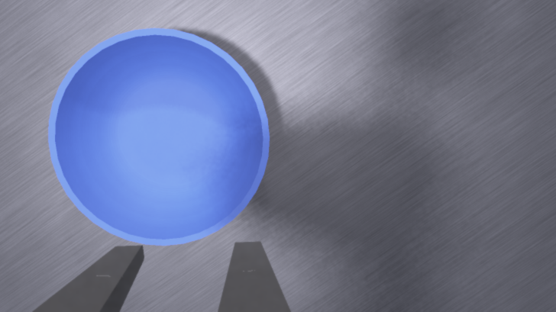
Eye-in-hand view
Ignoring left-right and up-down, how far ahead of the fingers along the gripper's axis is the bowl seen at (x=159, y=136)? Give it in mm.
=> 125 mm.
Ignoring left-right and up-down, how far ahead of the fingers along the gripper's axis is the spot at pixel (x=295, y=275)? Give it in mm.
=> 114 mm.
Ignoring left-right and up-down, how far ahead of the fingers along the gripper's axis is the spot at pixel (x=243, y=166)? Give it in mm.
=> 112 mm.
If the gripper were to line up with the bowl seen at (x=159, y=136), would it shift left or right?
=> Left.
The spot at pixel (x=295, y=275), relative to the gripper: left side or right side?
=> Right.
